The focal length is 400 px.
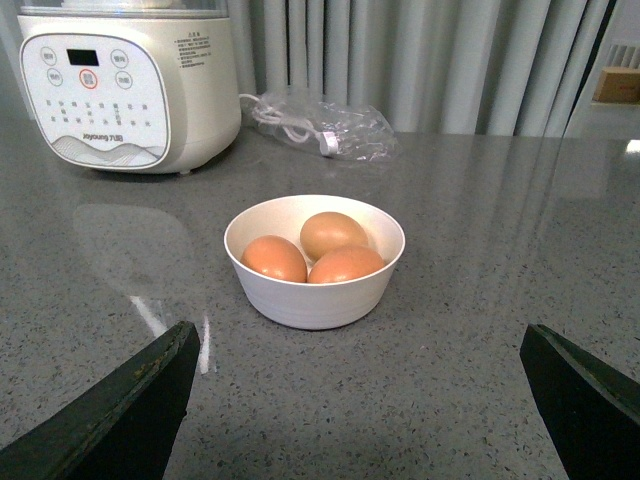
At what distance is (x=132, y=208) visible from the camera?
15.90 inches

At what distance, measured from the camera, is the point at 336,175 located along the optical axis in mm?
500

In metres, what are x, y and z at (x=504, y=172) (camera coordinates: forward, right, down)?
(0.525, 0.243, -0.096)

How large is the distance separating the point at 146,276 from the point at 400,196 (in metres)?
0.28

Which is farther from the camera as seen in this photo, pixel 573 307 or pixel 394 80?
pixel 394 80

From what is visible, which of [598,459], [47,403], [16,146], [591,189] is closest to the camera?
[598,459]

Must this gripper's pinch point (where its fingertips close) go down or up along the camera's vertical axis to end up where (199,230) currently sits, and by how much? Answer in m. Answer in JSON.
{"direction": "up", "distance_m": 0.036}

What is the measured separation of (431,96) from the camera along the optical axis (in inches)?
26.60

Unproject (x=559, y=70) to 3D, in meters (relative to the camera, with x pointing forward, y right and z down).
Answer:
(0.632, 0.383, -0.280)

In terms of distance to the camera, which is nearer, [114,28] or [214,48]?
[114,28]

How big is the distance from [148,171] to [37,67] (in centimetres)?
13.9

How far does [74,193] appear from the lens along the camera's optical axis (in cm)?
43.6

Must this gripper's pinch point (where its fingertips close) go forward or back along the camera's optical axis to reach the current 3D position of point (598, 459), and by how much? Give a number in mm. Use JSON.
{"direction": "back", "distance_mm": 24}

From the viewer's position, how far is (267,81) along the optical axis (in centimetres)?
65.5

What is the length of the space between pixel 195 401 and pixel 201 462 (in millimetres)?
34

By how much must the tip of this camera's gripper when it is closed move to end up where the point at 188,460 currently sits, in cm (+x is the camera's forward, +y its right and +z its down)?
(7.8, -6.8, 7.5)

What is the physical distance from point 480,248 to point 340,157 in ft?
0.84

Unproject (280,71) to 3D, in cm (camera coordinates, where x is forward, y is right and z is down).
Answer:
(63.6, -6.5, -27.9)

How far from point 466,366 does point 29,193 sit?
0.47m

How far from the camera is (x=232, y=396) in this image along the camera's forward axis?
8.24 inches

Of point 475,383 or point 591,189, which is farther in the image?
point 591,189

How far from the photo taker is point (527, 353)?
9.9 centimetres

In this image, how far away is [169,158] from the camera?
1.426 feet

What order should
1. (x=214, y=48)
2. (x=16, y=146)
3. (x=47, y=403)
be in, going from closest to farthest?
1. (x=47, y=403)
2. (x=214, y=48)
3. (x=16, y=146)

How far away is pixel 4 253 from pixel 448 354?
355mm

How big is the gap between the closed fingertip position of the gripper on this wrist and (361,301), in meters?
0.14

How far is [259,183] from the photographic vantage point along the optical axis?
0.47 metres
